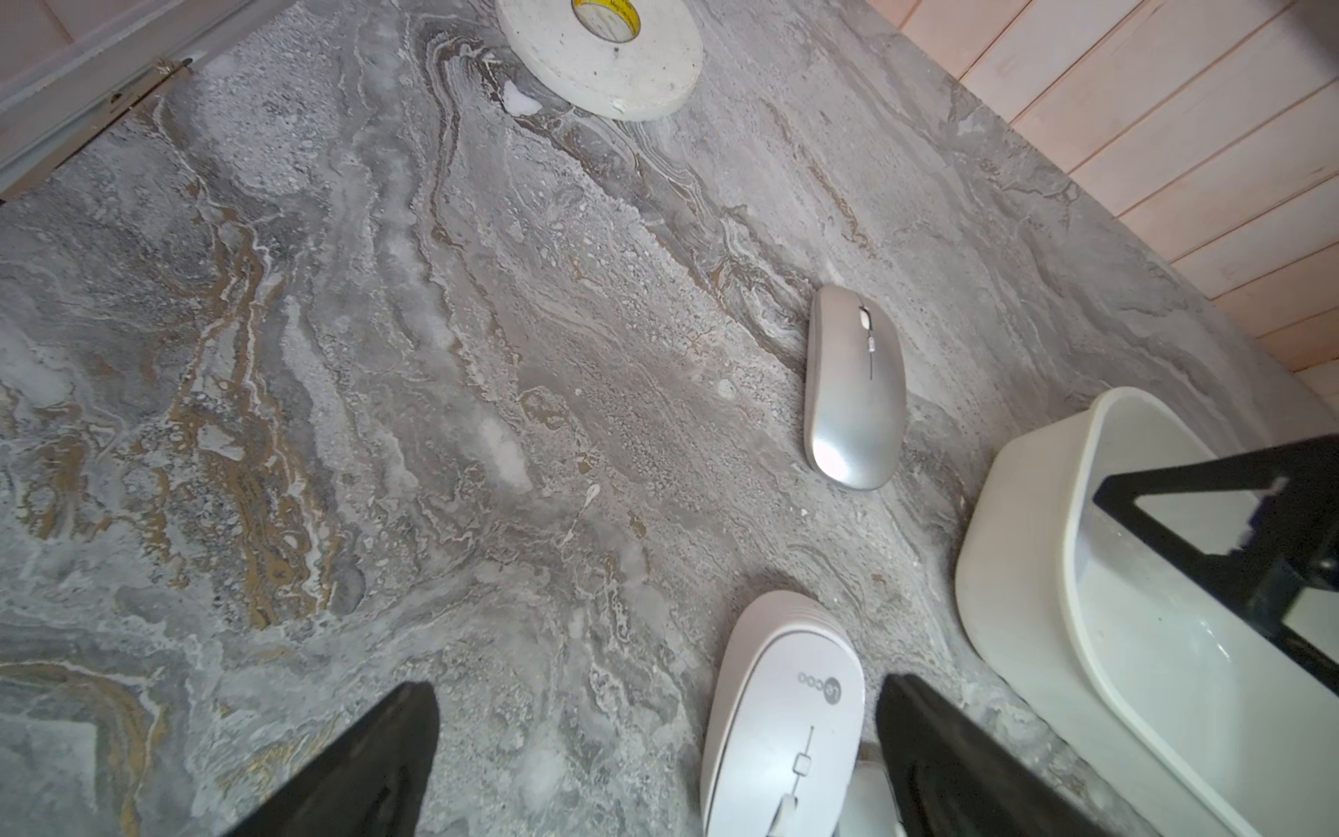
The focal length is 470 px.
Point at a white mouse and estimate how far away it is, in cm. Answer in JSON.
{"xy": [788, 707], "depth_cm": 17.5}
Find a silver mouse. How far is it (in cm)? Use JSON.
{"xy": [858, 376], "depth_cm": 24.1}
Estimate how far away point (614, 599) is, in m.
0.193
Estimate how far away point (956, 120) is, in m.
0.383
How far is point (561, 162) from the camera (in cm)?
24.5
